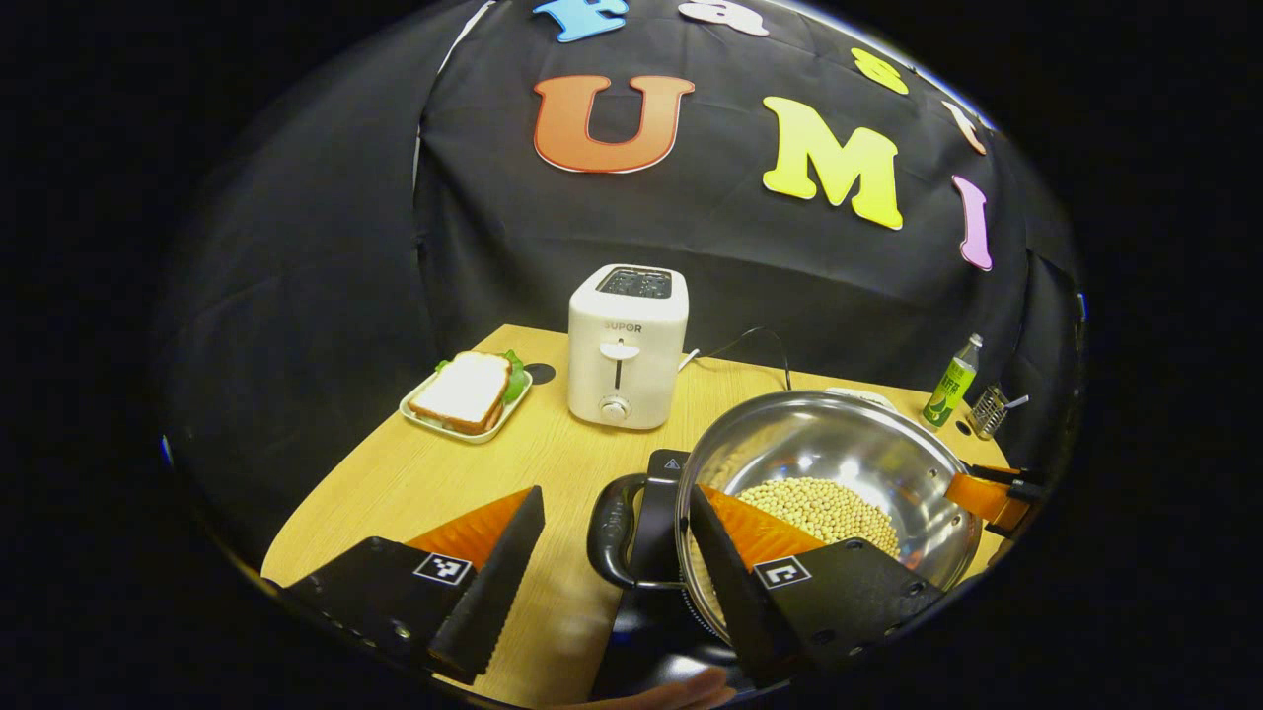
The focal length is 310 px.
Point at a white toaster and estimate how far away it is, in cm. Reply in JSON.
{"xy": [629, 304], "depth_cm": 28.3}
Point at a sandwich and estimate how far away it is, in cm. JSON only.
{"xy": [458, 400], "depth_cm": 29.8}
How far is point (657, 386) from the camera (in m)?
0.309
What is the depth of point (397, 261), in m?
0.482
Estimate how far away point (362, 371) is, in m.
0.464
